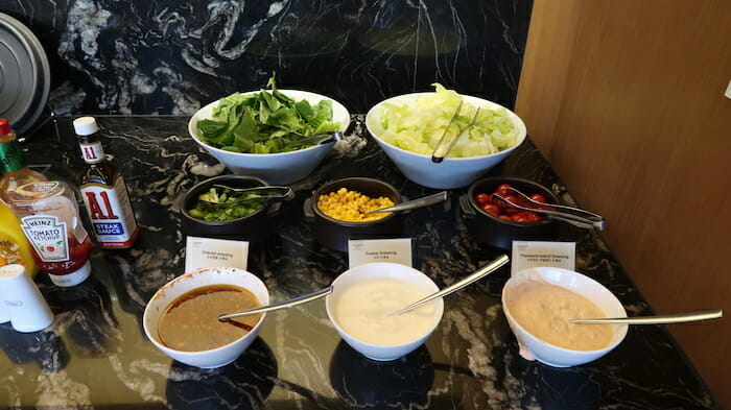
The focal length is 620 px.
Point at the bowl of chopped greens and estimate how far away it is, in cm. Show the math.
Position in the image: (269, 131)
Endpoints: (190, 134), (347, 127)
Span in pixels = √((347 − 190)² + (134 − 127)²) = 157 px
True span ≈ 25.8 cm
Distance from the camera = focal length × true span ÷ span in pixels = 620 × 25.8 ÷ 157 = 101.9 cm
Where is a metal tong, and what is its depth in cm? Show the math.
Position in the image: (558, 212)
Endpoints: (493, 194), (603, 223)
Span in pixels = √((603 − 493)² + (223 − 194)²) = 114 px
True span ≈ 15.2 cm
Distance from the camera = focal length × true span ÷ span in pixels = 620 × 15.2 ÷ 114 = 82.7 cm
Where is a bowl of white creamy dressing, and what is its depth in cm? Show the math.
Position in the image: (553, 313)
Endpoints: (502, 293), (622, 339)
Span in pixels = √((622 − 502)² + (339 − 293)²) = 129 px
True span ≈ 15.2 cm
Distance from the camera = focal length × true span ÷ span in pixels = 620 × 15.2 ÷ 129 = 73.1 cm
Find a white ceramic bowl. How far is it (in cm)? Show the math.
Position in the image: (447, 166)
Endpoints: (376, 141), (503, 158)
Span in pixels = √((503 − 376)² + (158 − 141)²) = 128 px
True span ≈ 20.4 cm
Distance from the camera = focal length × true span ÷ span in pixels = 620 × 20.4 ÷ 128 = 98.8 cm
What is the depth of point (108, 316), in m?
0.792
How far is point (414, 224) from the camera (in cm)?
97.3
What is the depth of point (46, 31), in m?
1.179
